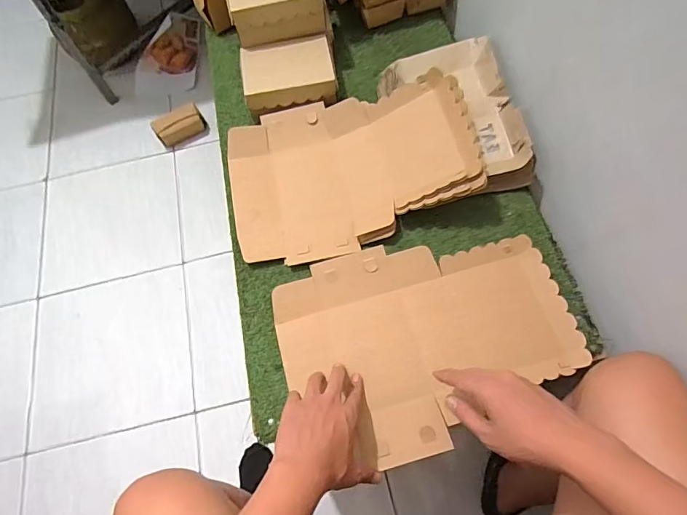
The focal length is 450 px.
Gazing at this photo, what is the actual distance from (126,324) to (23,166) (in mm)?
725

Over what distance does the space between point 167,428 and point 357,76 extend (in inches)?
36.28

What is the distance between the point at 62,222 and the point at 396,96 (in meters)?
1.105

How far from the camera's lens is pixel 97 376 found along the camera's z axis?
3.701ft

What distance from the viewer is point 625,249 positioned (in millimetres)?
612

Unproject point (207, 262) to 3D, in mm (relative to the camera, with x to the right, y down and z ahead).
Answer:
(-384, 13, 1268)

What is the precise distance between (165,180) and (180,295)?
406 millimetres

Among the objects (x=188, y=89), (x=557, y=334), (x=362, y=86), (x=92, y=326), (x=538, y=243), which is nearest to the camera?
(x=557, y=334)

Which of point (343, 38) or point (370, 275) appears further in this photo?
point (343, 38)

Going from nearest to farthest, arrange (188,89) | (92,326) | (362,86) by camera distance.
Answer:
(362,86)
(92,326)
(188,89)

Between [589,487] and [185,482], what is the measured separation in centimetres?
40.8

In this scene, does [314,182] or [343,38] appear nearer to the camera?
[314,182]

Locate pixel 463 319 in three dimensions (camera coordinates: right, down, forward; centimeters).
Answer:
(18.0, 9.4, 67.9)

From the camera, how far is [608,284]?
25.53 inches

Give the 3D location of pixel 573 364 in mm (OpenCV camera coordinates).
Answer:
(319, 148, 626)

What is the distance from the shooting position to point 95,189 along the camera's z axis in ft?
4.592

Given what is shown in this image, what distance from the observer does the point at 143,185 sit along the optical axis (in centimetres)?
139.8

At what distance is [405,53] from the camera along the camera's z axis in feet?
3.179

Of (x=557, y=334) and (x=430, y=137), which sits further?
(x=430, y=137)

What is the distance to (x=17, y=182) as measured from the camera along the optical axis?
1439mm

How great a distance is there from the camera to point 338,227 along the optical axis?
0.760 meters

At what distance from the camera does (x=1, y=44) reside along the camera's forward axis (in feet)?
5.602

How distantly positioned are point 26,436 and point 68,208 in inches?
25.81
